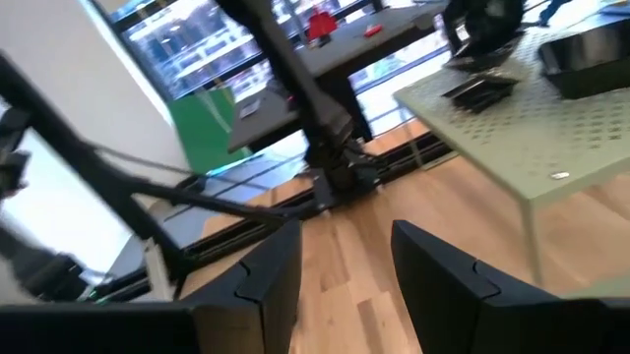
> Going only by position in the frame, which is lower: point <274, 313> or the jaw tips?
point <274, 313>
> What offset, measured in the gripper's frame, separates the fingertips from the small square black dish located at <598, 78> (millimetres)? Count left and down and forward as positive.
(-231, -40, +193)
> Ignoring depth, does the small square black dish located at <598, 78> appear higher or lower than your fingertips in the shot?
higher
